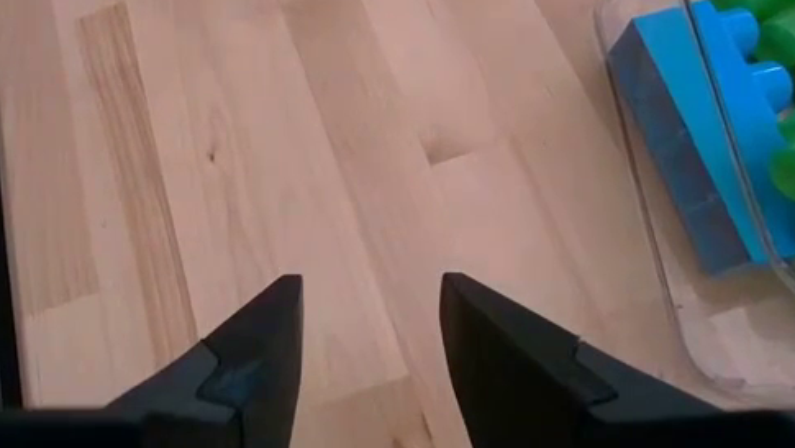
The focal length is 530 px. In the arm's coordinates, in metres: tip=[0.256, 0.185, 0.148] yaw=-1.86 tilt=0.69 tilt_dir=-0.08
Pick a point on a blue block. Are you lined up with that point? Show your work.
Blue block: at (656, 59)
Going straight down, the gripper lands at: (409, 347)
Offset right in the image: about 0.122 m
Offset up in the image: about 0.129 m
Image right, in the arm's axes = (cos(yaw), sin(yaw)) = (cos(-1.86), sin(-1.86)) = (-0.285, -0.958)
Image up, in the arm's axes = (-sin(yaw), cos(yaw)) = (0.958, -0.285)
Move = offset right * image right + offset up * image up = 0.122 * (-0.285, -0.958) + 0.129 * (0.958, -0.285) = (0.089, -0.154) m
Target = tip + move = (0.256, 0.185) + (0.089, -0.154) = (0.345, 0.031) m
Distance to move = sqrt(0.089^2 + (-0.154)^2) = 0.178 m
Lined up (within 0.02 m)? 0.178 >= 0.02, so no
